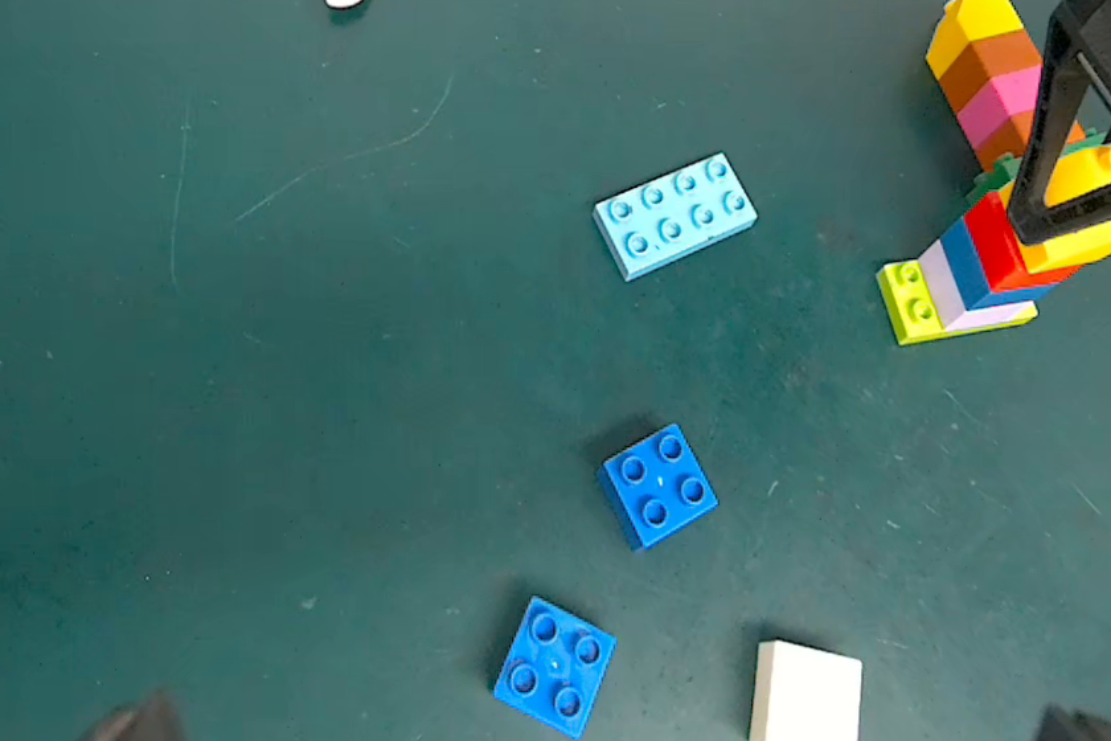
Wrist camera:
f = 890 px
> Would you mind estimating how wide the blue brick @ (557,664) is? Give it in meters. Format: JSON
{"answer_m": 0.032}
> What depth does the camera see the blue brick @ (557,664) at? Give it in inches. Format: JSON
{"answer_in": 11.8}
